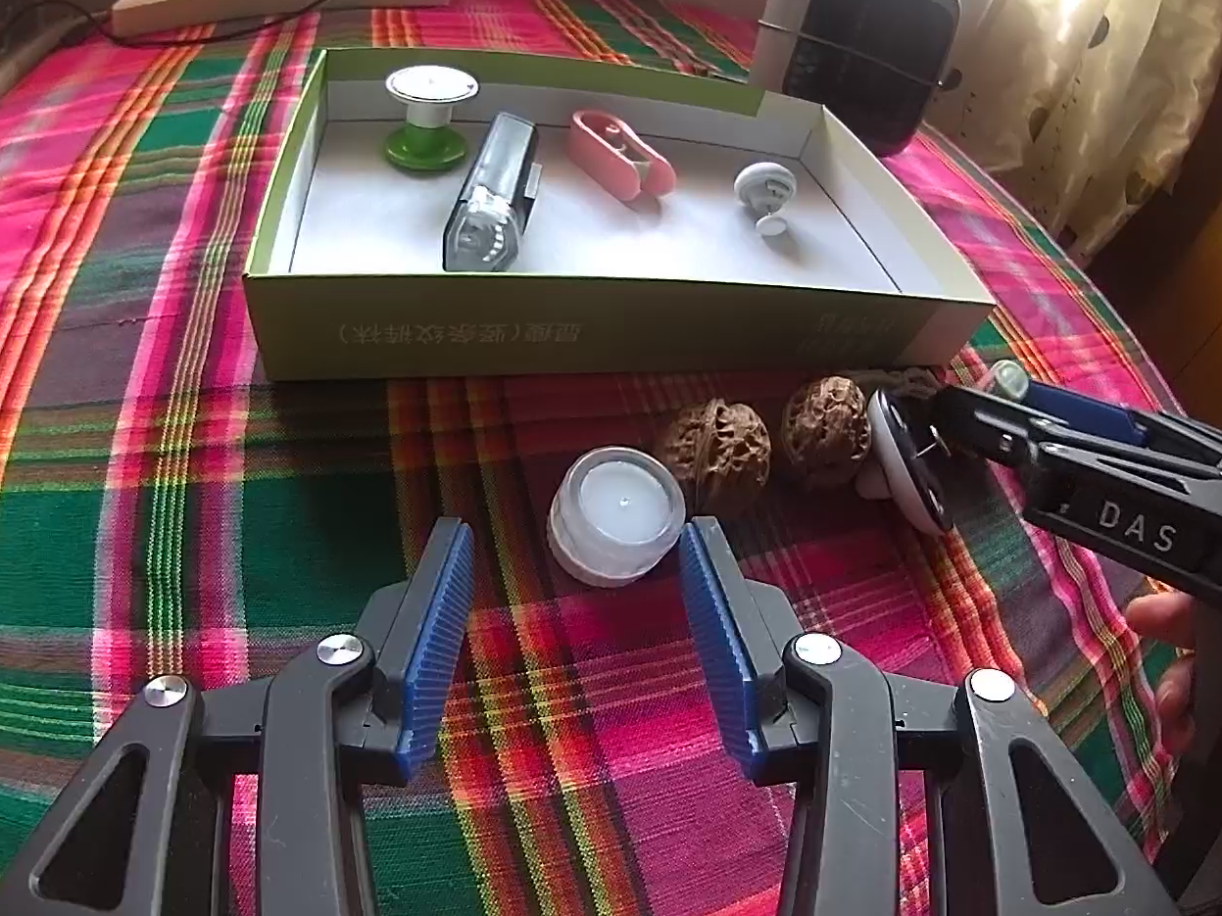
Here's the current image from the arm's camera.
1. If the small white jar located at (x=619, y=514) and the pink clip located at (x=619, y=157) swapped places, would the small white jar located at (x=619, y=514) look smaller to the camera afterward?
yes
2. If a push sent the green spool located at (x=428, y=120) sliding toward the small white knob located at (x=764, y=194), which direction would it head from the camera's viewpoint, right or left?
right
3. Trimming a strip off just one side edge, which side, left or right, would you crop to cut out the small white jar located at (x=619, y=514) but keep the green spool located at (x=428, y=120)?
right
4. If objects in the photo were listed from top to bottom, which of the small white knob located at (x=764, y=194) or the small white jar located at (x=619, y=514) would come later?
the small white jar
